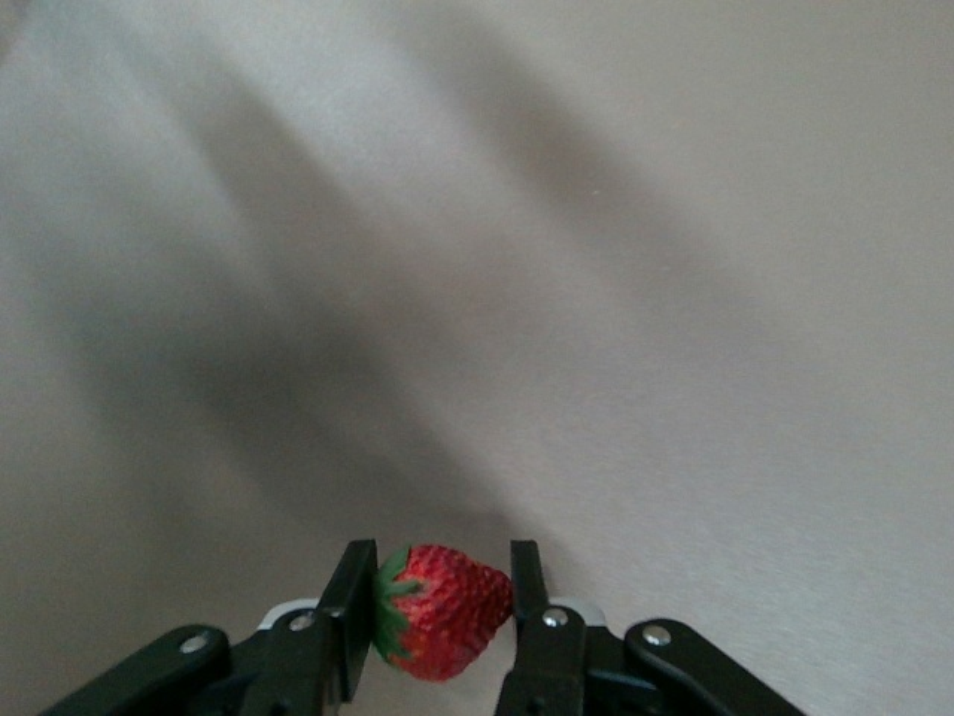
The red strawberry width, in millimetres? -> My estimate is 31 millimetres.
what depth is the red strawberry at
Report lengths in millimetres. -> The depth is 133 millimetres.
